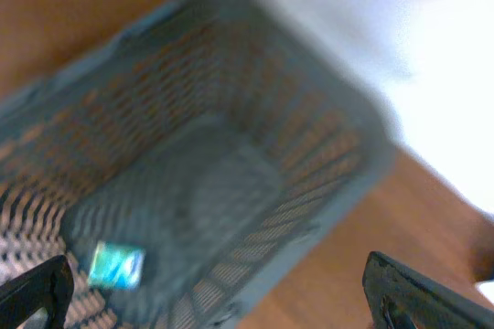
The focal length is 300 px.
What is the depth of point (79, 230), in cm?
48.9
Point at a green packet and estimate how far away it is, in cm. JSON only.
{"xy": [119, 260], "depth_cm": 45.3}
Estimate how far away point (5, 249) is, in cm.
34.8
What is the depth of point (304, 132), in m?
0.429
